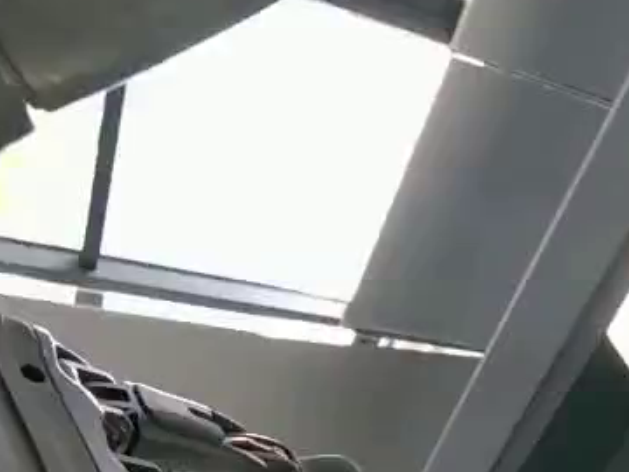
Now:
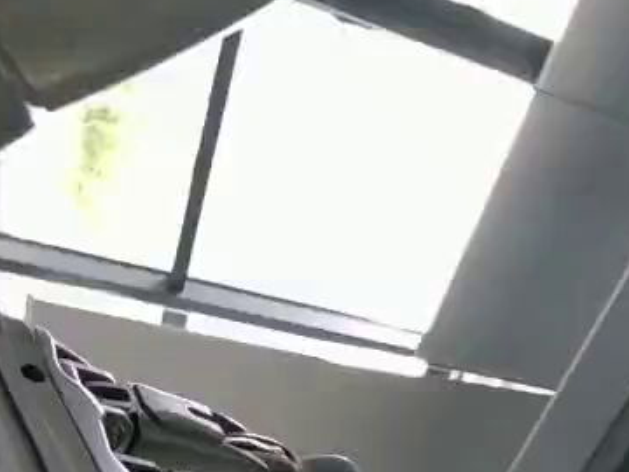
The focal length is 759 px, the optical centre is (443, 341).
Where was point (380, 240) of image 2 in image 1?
[299, 209]
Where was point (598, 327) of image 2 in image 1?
[522, 289]
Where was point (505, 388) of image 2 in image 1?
[435, 353]
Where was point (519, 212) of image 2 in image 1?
[439, 176]
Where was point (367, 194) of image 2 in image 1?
[284, 163]
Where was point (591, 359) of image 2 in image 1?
[517, 320]
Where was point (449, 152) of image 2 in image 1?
[366, 118]
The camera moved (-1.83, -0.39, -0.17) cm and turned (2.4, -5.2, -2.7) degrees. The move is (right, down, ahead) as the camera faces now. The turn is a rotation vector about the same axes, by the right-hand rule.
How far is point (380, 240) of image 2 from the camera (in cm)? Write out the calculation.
Match in image 1: (299, 209)
Lens distortion: small
Corrected for the turn = (299, 209) rotated by (-2.4, 5.2, 2.7) degrees = (376, 238)
Parallax in x = 376 - 380 = -4 px, too small to triangulate
Depth by eye ≈ 327.1 cm
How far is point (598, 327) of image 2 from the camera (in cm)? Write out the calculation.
Match in image 1: (522, 289)
Lens distortion: small
Corrected for the turn = (522, 289) rotated by (-2.4, 5.2, 2.7) degrees = (594, 326)
Parallax in x = 594 - 598 = -4 px, too small to triangulate
Depth by eye ≈ 350.8 cm
